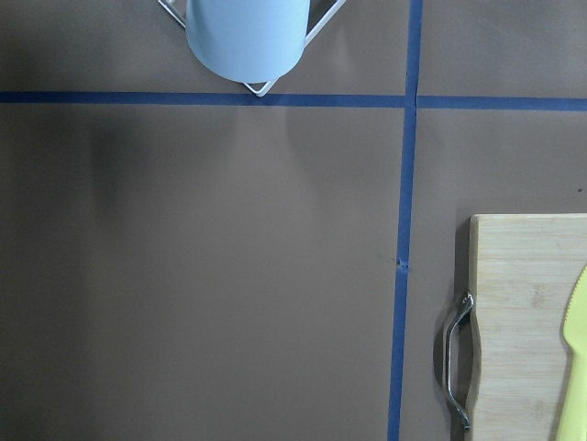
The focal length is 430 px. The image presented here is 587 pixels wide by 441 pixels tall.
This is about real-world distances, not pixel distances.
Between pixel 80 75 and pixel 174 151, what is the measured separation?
0.329 feet

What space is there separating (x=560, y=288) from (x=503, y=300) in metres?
0.044

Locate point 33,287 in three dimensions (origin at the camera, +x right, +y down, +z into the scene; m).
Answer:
(-0.222, 0.055, 0.363)

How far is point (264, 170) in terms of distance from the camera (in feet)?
1.140

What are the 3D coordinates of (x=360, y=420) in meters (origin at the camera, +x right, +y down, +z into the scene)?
(0.056, 0.165, 0.357)

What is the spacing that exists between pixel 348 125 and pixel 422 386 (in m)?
0.222

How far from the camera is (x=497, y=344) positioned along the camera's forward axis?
1.087 feet

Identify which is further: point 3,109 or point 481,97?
point 3,109

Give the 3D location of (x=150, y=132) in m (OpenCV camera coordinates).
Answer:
(-0.117, -0.074, 0.351)

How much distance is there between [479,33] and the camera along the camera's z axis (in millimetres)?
330

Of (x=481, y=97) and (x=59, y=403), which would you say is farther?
(x=59, y=403)

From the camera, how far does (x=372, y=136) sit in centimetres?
34.1

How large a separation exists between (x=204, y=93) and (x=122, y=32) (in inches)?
3.28

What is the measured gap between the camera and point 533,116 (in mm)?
332

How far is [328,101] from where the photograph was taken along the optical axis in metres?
0.341

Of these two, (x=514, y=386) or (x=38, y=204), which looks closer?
(x=514, y=386)

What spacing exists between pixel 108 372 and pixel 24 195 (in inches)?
6.54

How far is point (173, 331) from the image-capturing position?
359 mm

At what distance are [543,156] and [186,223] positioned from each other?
11.39 inches

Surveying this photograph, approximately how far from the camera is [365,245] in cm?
34.7

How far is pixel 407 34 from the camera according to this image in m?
0.333
